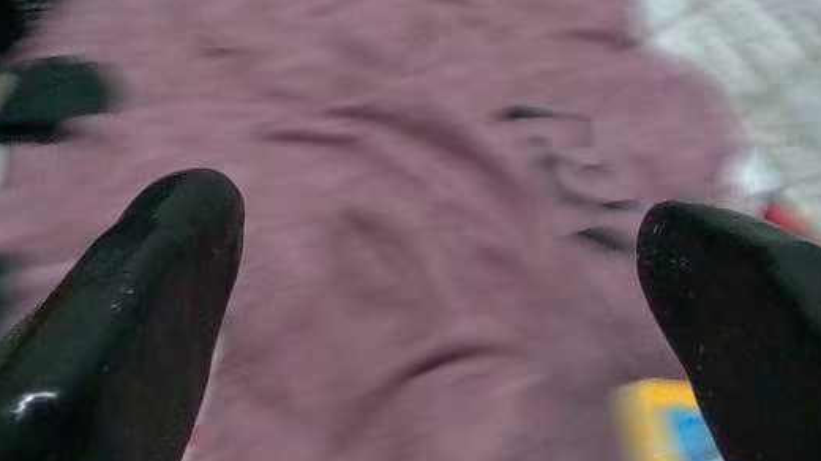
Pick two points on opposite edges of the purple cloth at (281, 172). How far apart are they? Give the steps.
Actual size: about 33.0 cm
Endpoints: (13, 172), (719, 172)
Size in pixels = 719 - 13 = 706 px
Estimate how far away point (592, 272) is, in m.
0.24
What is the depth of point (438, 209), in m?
0.27
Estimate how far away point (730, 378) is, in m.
0.08
